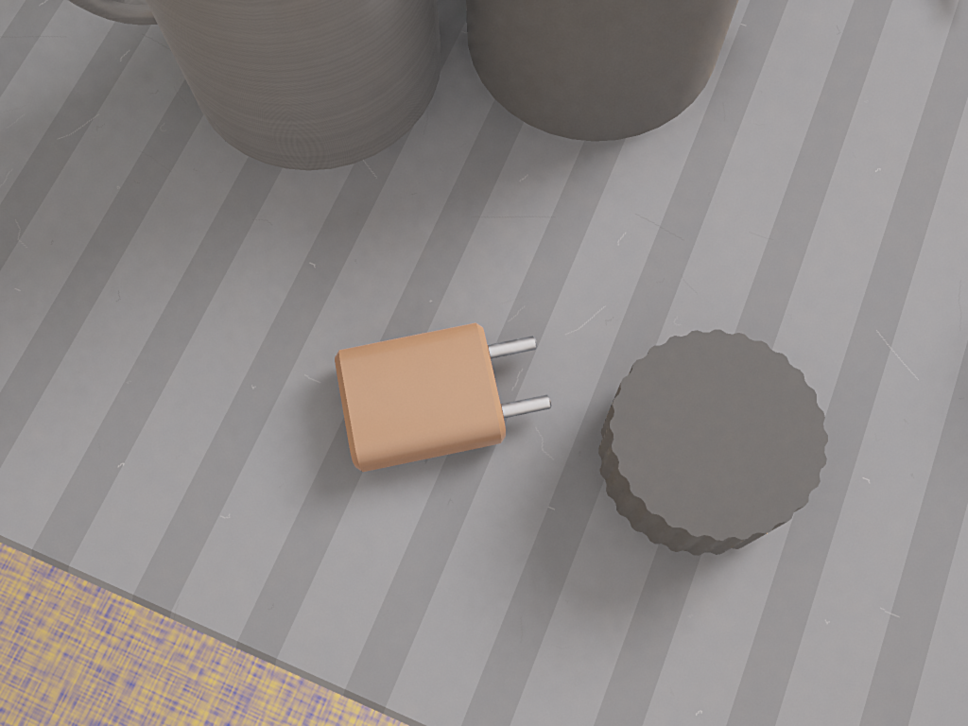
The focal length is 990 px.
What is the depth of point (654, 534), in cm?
28.0
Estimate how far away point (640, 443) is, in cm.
26.7
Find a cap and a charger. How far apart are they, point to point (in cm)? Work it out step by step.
Cap: pixel (712, 442), depth: about 26.7 cm
Charger: pixel (426, 395), depth: about 28.7 cm
Difference in the image plane: about 7.9 cm
Depth difference = 28.7 - 26.7 = 2.0 cm
Distance = sqrt(difference in the image plane^2 + depth difference^2) = sqrt(7.9^2 + 2.0^2) = 8.1 cm
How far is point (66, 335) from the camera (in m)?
0.31
